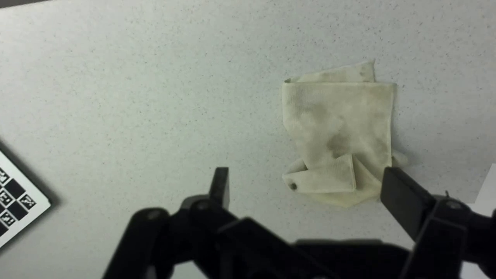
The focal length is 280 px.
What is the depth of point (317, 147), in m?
0.428
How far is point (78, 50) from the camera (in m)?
0.418
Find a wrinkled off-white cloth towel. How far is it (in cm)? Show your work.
Pixel: (336, 102)
Opposite edges: (338, 67), (340, 205)
Size in pixels = √((340 − 338)² + (205 − 67)²) = 138 px
Actual size ≈ 19.0 cm
Distance from the camera = focal length × actual size / size in pixels = 280 × 19.0 / 138 = 38.6 cm
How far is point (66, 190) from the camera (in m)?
0.504
